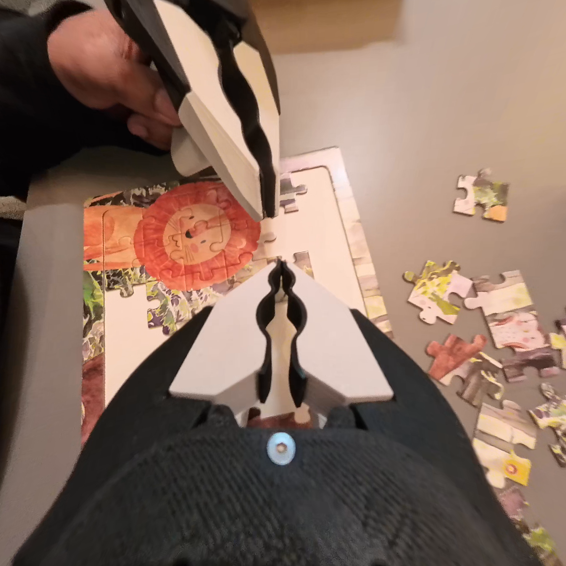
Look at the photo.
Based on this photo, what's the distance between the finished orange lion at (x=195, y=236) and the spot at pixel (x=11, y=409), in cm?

17.5

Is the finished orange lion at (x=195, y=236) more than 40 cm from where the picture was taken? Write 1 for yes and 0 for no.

0

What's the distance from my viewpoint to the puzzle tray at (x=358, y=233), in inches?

7.0

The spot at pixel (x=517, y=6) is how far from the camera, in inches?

8.4

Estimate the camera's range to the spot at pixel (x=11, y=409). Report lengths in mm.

166

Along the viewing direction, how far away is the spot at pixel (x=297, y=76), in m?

0.215

